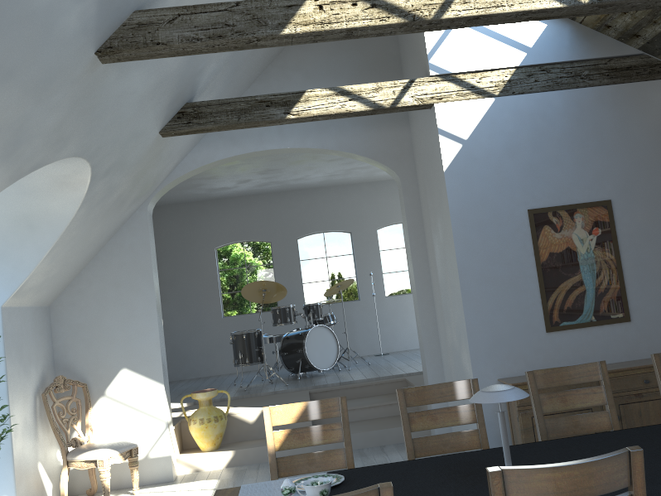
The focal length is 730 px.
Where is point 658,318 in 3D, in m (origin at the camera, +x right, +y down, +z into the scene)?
(2.78, 0.60, 6.21)

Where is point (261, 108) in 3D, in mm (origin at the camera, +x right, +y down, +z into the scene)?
(-587, -1181, 6205)

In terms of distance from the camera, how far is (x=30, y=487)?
627 centimetres

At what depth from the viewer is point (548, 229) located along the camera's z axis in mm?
6218

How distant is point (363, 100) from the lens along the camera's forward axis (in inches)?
246

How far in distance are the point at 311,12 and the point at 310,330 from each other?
20.9 ft

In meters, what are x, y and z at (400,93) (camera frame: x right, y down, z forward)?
(0.60, -1.33, 6.27)

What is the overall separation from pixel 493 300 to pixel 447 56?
2135 millimetres

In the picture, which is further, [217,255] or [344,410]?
[217,255]

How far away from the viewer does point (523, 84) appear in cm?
632

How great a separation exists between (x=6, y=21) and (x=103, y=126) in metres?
1.81

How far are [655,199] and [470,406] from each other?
3245 mm

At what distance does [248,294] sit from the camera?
10059 mm

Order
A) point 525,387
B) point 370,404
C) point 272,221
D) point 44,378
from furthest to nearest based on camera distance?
point 272,221
point 370,404
point 44,378
point 525,387

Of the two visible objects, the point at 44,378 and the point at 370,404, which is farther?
the point at 370,404

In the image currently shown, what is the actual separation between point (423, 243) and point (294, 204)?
544 cm

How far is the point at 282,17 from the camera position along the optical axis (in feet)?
13.9

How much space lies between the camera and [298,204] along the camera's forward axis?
497 inches

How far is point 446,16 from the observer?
14.1 feet

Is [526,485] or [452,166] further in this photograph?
[452,166]

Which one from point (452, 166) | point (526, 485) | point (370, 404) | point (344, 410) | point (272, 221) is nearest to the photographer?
point (526, 485)

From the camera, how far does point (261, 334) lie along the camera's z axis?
10.3 meters

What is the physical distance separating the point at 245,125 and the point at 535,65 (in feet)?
8.51
